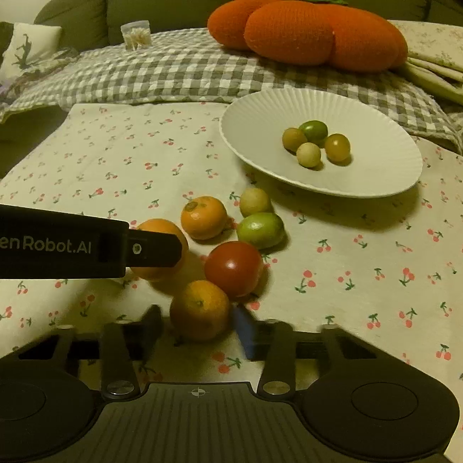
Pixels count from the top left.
**Would you need to add to the white plate @ (385, 166)'s x-coordinate to reach the centre's x?
(A) no
(B) yes**
A

**A puck slides from the cherry-print cloth @ (393, 269) horizontally toward the right border of the image. Will it go over the image's central vertical line?
(A) yes
(B) no**
B

